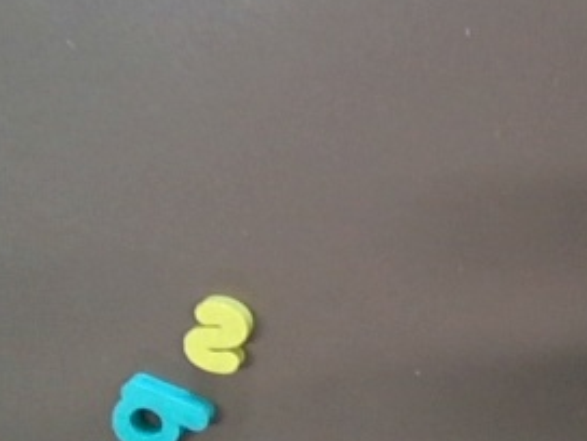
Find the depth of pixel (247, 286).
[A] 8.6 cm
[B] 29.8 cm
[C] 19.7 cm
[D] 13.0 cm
[B] 29.8 cm
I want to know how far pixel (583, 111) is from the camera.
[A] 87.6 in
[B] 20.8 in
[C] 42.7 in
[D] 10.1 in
[D] 10.1 in
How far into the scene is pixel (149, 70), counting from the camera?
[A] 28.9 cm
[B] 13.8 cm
[A] 28.9 cm
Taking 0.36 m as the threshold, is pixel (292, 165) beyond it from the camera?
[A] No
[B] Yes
[A] No
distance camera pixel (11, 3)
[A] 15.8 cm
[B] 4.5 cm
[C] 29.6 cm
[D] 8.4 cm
[C] 29.6 cm
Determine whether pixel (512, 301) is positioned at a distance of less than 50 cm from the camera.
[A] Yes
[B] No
[A] Yes
